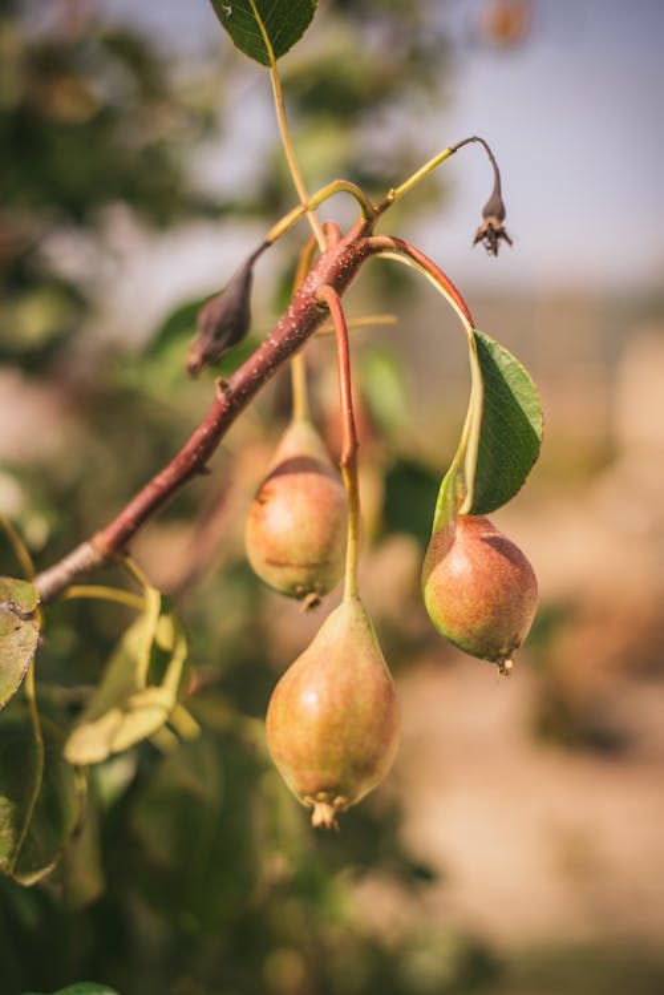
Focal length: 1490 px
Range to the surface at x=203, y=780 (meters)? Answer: Approximately 0.396 m.
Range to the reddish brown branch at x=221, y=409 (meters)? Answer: Approximately 0.303 m.
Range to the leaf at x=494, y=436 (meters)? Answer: Approximately 0.275 m.
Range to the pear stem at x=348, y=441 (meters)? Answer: Approximately 0.282 m.
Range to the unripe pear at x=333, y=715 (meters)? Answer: Approximately 0.273 m.
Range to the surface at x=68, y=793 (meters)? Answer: Approximately 0.318 m.
